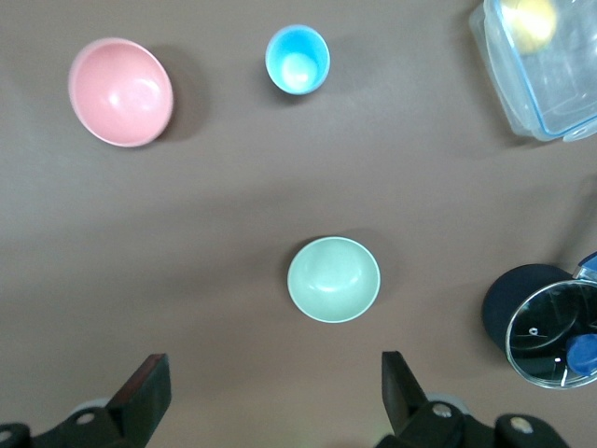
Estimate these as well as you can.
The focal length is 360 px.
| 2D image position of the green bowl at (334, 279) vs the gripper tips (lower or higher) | higher |
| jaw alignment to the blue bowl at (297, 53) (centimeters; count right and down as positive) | (1, -26) |
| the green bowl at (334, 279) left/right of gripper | right |
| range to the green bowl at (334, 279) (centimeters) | 58 |
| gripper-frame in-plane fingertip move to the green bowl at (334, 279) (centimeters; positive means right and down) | (7, 8) |
